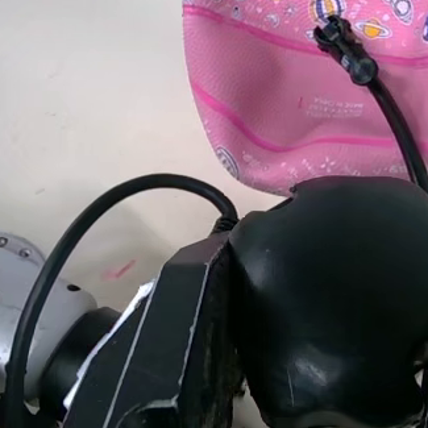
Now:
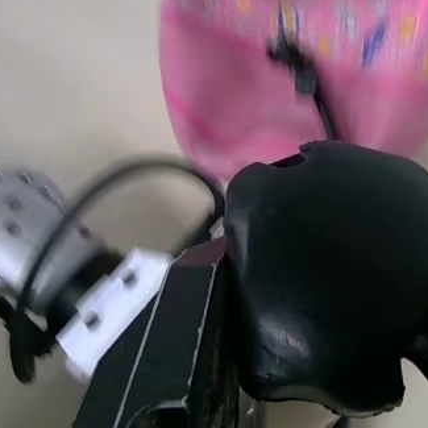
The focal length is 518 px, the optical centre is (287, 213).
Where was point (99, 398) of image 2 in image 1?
on the gripper
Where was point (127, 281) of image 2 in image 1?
hidden
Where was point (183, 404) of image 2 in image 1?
on the gripper
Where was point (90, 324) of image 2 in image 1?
hidden
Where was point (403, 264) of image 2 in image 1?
on the gripper
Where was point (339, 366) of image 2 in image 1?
on the gripper
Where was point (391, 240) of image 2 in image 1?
on the gripper
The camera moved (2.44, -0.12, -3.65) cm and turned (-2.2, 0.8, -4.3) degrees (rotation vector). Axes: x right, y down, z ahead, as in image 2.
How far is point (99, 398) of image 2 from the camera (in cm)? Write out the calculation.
In image 1: it moves with the camera, so can't triangulate
Depth by eye ~ 5.9 cm
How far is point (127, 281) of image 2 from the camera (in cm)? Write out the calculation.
In image 1: hidden, so can't triangulate
Depth by eye ~ 20.4 cm
